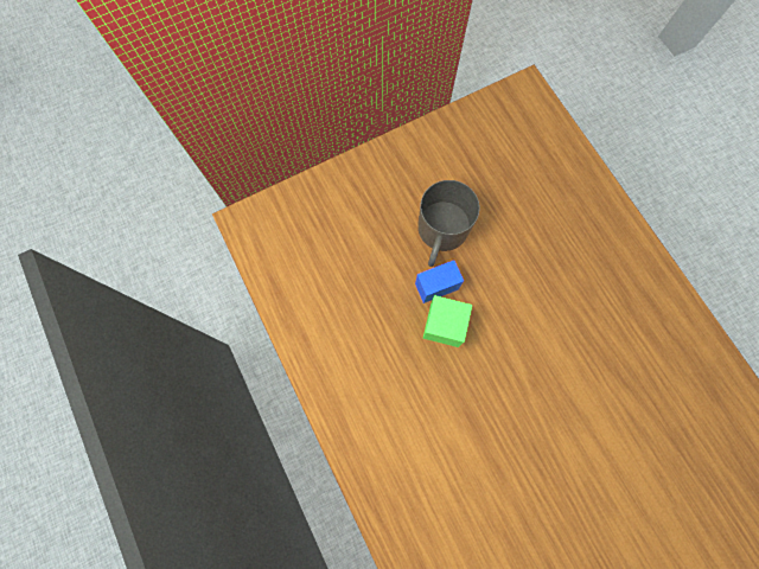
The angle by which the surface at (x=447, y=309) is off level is 0°.
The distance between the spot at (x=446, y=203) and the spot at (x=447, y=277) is 0.151 metres.
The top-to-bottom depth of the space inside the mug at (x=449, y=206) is 0.075 metres.
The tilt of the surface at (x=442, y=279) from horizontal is 0°.
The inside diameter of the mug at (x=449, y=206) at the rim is 0.087 metres.
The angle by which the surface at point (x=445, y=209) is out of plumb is 88°.
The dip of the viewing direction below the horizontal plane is 75°.
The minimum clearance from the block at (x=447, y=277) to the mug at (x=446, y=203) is 0.006 metres.
